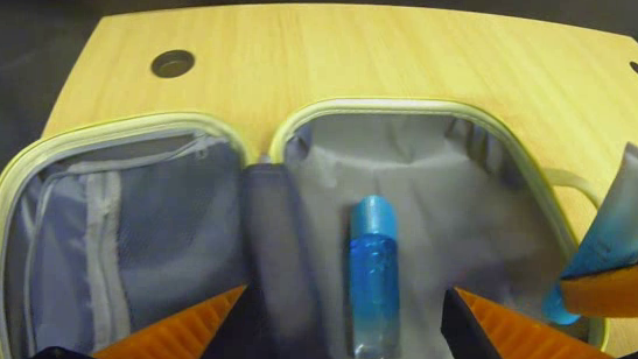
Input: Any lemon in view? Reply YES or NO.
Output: NO
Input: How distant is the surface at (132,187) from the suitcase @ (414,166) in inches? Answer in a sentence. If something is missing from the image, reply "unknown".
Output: It comes to 10.5 inches.
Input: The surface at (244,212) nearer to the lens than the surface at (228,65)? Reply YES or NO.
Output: YES
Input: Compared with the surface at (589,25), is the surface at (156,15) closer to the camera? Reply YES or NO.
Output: YES
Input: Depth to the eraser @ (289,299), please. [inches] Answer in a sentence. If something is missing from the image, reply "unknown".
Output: unknown
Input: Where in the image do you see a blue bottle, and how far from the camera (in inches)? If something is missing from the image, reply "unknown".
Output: (372,276), 10.1 inches
